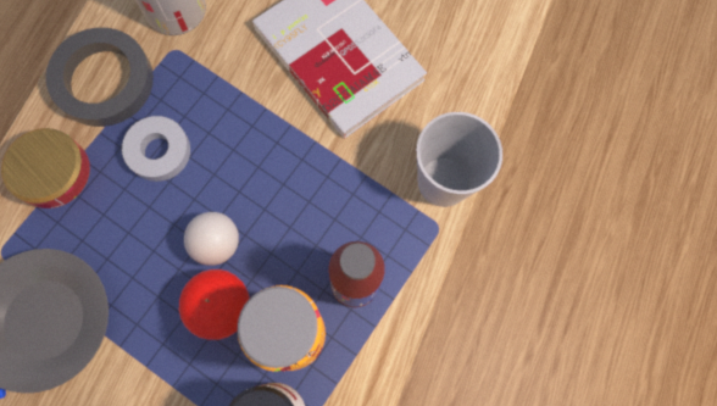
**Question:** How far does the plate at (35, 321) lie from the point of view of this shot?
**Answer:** 28.2 inches

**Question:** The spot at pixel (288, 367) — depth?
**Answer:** 23.2 inches

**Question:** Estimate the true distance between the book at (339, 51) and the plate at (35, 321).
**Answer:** 17.5 inches

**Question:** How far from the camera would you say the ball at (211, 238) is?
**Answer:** 27.1 inches

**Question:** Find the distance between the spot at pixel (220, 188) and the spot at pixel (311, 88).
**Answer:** 6.1 inches

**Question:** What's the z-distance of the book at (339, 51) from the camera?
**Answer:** 30.6 inches

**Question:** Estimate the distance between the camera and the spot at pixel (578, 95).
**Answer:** 60.1 inches

